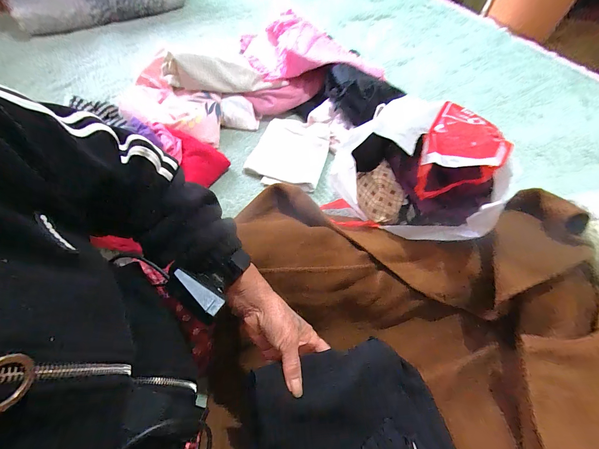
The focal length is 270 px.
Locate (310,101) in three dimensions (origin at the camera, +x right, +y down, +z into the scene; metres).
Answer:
(0.032, -0.354, 0.786)

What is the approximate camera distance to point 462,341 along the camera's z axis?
1.498ft

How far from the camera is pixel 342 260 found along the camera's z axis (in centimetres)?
44.7

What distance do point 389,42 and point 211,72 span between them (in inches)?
27.87

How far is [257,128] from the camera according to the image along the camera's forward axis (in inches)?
29.51

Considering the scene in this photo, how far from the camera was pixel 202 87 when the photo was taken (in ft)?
2.353

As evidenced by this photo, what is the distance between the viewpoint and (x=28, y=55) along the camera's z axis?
669 millimetres

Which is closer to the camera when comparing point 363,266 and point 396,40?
point 363,266

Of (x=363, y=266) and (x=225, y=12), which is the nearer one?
(x=363, y=266)

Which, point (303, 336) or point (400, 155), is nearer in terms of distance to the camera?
point (303, 336)

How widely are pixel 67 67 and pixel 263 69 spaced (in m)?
0.505

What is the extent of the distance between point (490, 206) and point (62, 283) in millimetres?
489

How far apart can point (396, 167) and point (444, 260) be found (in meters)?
0.203

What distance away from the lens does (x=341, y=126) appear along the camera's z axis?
716 millimetres

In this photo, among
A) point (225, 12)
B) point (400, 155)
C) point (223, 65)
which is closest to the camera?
point (400, 155)

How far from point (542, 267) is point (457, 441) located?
281mm

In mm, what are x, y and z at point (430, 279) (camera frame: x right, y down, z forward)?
(230, 96, 476)

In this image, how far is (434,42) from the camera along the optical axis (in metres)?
1.006

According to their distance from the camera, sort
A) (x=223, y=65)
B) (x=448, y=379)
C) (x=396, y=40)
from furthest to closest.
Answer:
(x=396, y=40)
(x=223, y=65)
(x=448, y=379)

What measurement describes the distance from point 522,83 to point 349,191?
0.773 meters

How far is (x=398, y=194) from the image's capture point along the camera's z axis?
21.15 inches

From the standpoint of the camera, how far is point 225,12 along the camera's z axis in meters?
0.910

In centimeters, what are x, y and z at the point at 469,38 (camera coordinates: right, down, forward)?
(64.5, -70.4, 103.2)
